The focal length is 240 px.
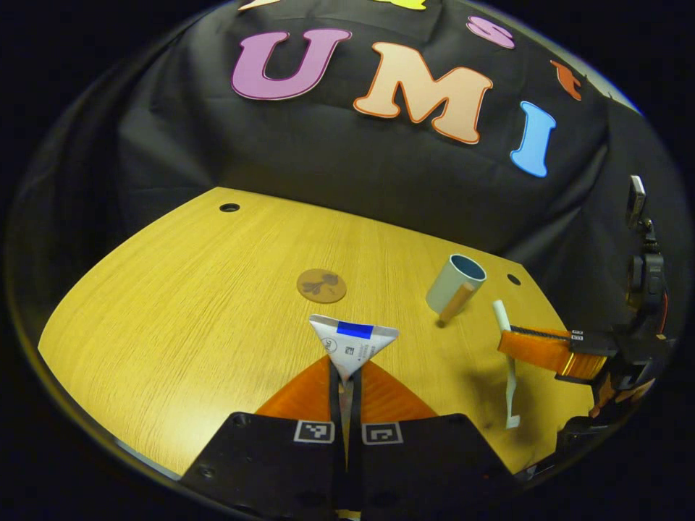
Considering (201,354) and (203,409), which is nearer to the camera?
(203,409)

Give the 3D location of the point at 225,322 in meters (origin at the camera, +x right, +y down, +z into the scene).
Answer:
(-0.166, 0.094, 0.273)

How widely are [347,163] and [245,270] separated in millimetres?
395

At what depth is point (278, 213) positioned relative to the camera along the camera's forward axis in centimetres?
56.7

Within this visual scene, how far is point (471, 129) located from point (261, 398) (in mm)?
733

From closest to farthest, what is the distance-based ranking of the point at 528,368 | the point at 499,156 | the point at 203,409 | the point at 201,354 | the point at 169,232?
the point at 203,409 < the point at 201,354 < the point at 528,368 < the point at 169,232 < the point at 499,156

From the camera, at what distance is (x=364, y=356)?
11.8 centimetres

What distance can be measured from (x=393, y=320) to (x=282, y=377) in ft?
0.643

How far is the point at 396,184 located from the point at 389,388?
22.84 inches

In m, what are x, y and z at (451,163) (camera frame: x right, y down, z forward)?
(0.271, -0.292, 0.516)

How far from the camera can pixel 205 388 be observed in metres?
0.185

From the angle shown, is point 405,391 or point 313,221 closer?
point 405,391

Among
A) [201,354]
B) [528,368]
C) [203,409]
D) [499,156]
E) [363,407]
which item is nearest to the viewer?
[363,407]

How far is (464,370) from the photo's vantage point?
28.2 cm

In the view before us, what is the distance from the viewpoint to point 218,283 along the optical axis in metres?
0.327

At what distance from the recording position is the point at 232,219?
0.495m

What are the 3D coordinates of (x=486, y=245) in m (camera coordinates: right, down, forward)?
(0.460, -0.059, 0.670)

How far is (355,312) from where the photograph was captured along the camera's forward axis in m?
0.348

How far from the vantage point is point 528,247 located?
2.136 feet

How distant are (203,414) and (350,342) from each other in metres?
0.207

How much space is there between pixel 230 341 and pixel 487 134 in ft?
2.426

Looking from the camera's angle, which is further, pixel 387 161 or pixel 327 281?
pixel 387 161

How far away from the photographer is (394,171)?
0.557 meters
